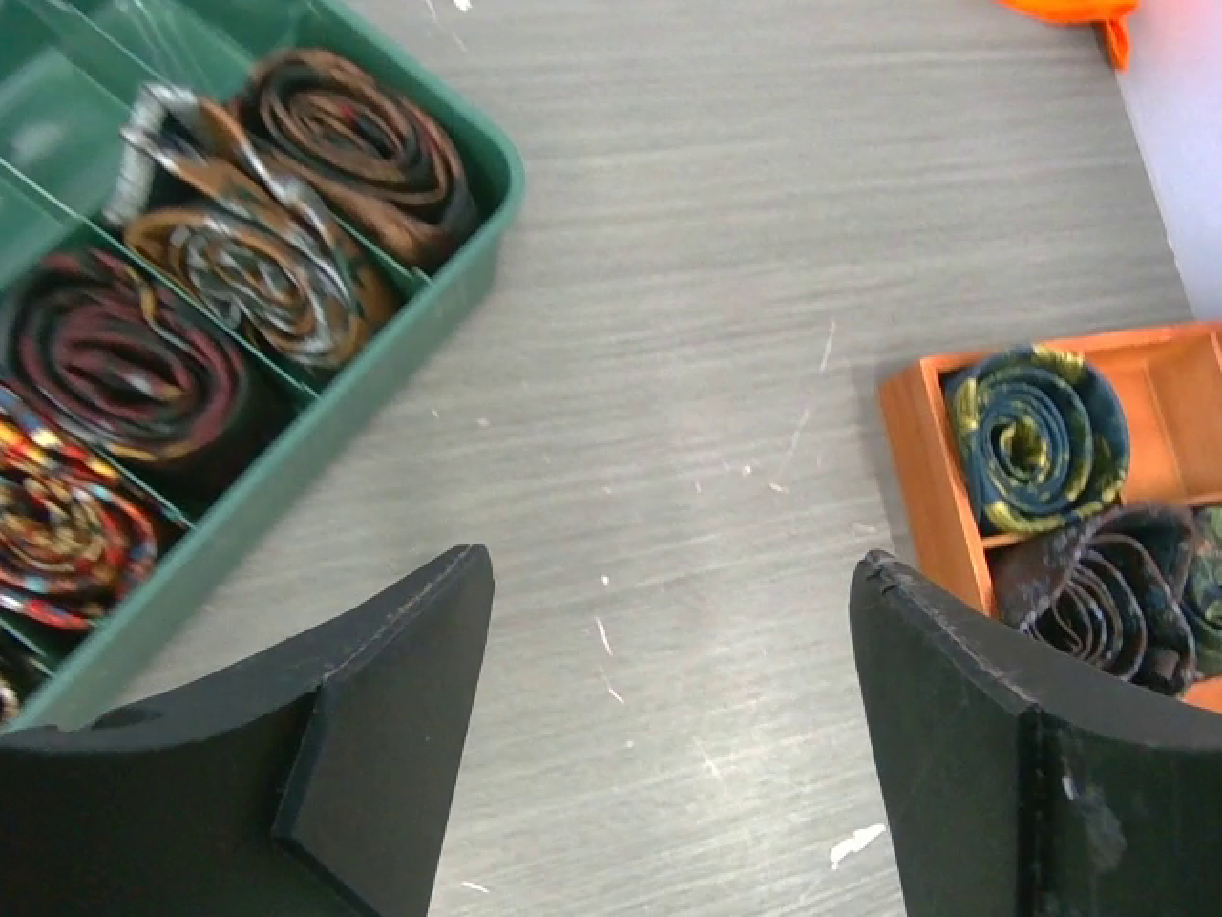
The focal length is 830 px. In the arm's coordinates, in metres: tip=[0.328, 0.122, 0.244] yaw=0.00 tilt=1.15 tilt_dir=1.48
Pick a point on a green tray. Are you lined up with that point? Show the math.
Green tray: at (14, 75)
Where the gripper would land if lowered vertically: (570, 641)
Gap right in the picture ~ -0.249 m
Gap up in the picture ~ 0.236 m
Picture right, in the arm's axes = (cos(yaw), sin(yaw)) = (cos(0.00), sin(0.00)) = (1.000, 0.000)
Picture up, in the arm's axes = (-sin(yaw), cos(yaw)) = (0.000, 1.000)
Move = gap right * picture right + gap up * picture up = -0.249 * (1.000, 0.000) + 0.236 * (0.000, 1.000) = (-0.249, 0.236) m
Target = tip + move = (0.328, 0.122) + (-0.249, 0.236) = (0.079, 0.358) m
Length of the move = sqrt((-0.249)**2 + 0.236**2) = 0.343 m
Lined up (within 0.02 m)? 0.343 >= 0.02, so no
